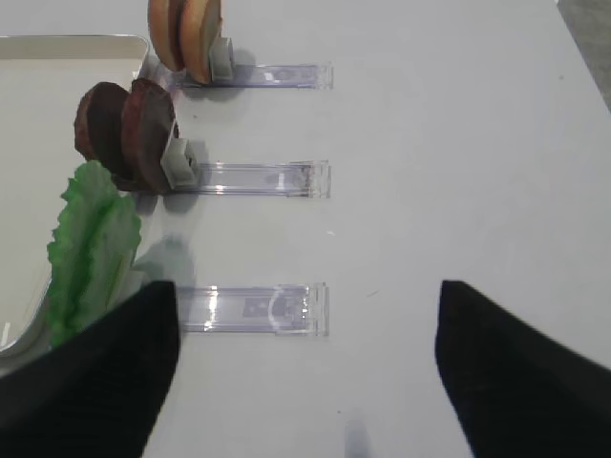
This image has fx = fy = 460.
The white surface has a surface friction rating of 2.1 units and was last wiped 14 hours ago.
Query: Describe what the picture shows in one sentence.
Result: A white surface holds three clear strips, with tan, dark brown and ruffled green pieces that look like toy food at their left ends, next to an off-white tray, and dark gripper fingers show at the bottom.
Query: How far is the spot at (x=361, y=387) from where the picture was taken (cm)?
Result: 29.2
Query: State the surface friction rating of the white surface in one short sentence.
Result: The white surface has a friction rating of 2.1 units.
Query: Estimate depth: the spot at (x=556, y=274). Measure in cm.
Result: 34.2
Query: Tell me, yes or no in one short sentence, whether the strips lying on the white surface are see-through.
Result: Yes, the strips are see-through.
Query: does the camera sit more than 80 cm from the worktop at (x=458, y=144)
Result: no
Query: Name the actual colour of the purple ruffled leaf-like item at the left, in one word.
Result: Green.
